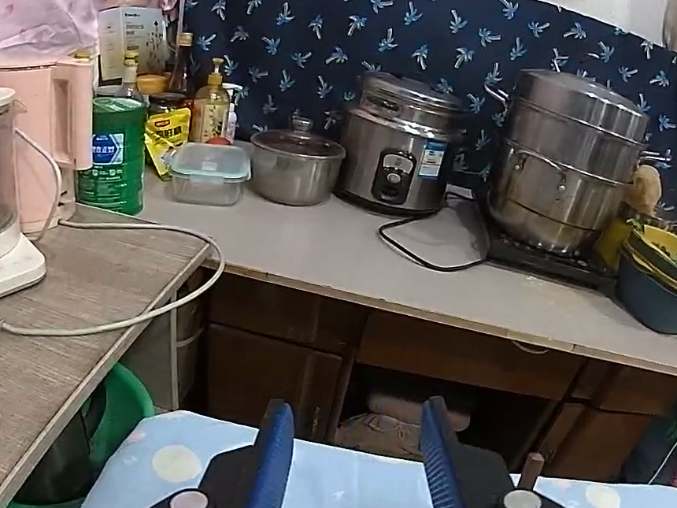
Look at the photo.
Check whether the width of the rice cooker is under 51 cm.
yep
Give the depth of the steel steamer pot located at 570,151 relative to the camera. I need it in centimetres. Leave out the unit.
76.9
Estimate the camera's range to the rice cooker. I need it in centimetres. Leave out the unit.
87.8
